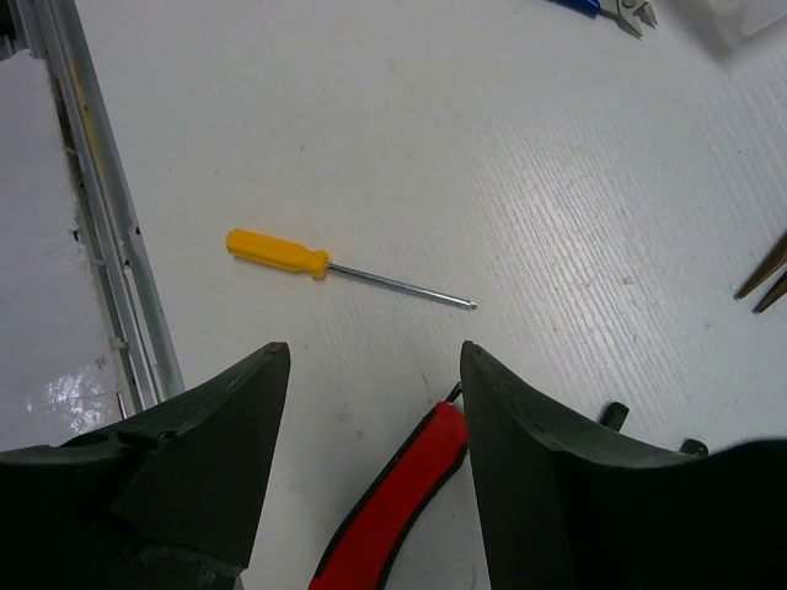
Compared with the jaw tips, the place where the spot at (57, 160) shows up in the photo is higher.
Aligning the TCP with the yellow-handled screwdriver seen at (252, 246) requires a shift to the left.
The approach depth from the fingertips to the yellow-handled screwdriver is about 0.139 m.
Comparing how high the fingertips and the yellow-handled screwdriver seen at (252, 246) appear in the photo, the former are lower.
